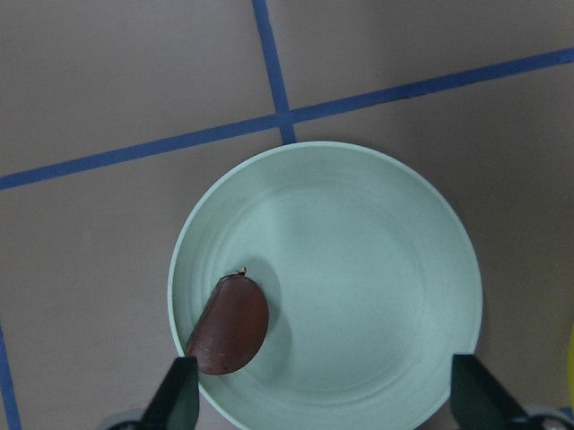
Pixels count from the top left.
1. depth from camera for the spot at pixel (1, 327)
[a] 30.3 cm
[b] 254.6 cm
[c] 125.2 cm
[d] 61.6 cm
a
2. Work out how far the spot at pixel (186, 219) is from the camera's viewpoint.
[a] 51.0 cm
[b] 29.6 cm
b
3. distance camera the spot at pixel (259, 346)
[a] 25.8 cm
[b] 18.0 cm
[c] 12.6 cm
a
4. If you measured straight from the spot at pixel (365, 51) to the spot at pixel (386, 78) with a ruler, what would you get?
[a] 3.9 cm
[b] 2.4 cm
b
